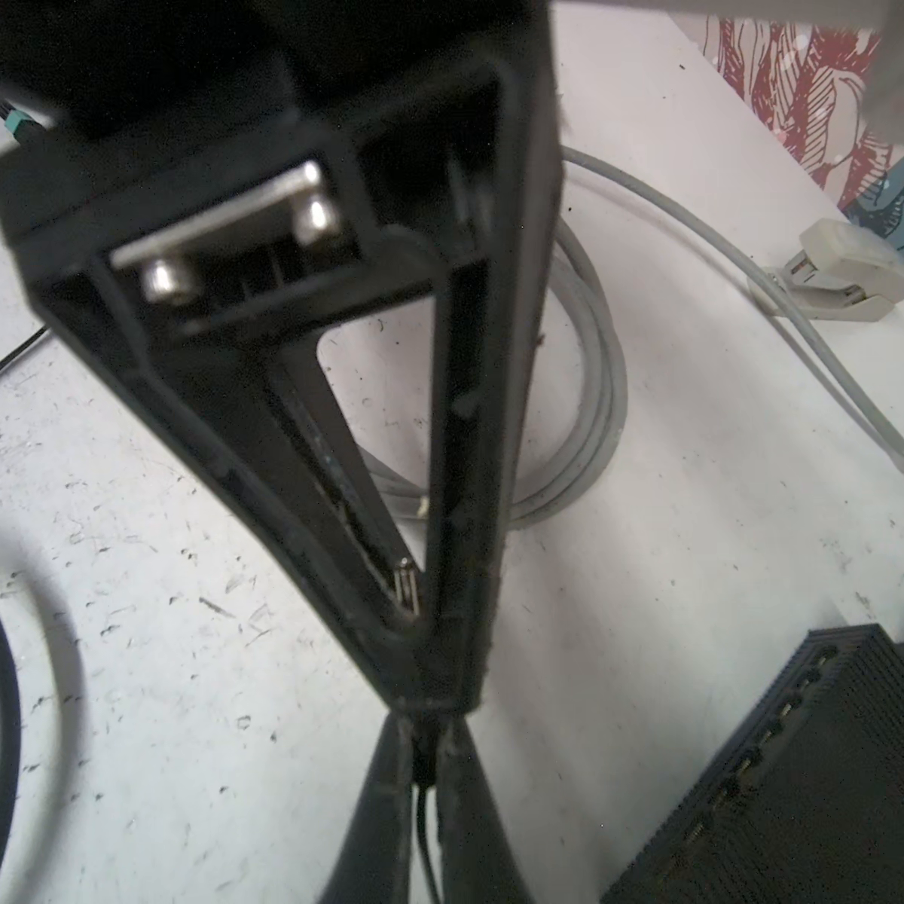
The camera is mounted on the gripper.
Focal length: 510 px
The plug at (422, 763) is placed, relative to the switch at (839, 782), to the left in this shot.
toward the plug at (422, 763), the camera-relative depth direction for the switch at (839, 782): closer
